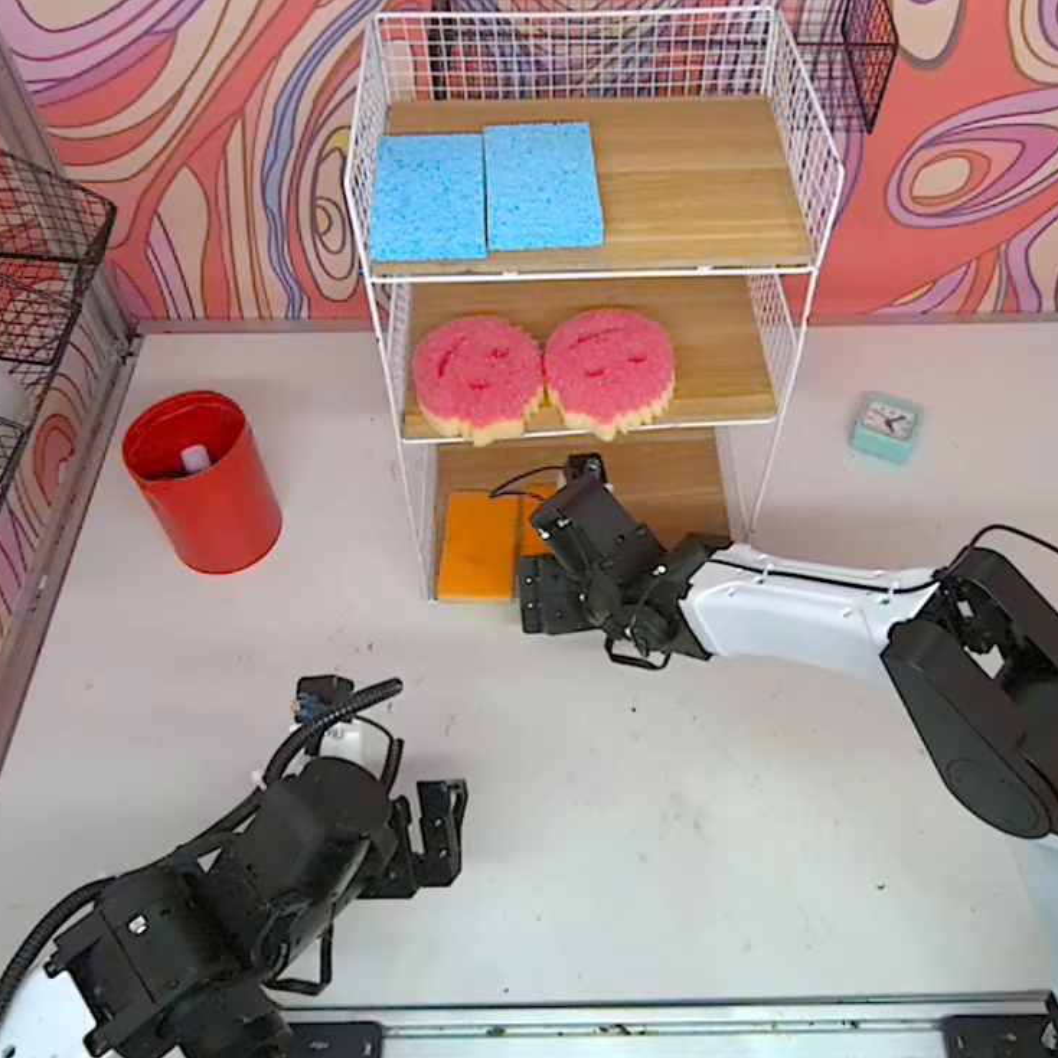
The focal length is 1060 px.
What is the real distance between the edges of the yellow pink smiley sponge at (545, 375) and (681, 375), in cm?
10.3
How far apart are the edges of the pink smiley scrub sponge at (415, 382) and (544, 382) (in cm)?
9.7
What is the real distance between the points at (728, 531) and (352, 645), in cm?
37.7
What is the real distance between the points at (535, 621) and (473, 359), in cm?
23.2
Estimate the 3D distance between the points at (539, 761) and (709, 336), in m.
0.389
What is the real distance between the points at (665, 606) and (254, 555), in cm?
49.2
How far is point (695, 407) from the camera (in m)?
0.824
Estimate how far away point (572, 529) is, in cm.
77.4
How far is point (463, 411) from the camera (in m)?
0.783
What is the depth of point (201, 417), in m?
0.972
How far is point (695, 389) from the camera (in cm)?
84.0
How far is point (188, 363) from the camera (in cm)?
124.4
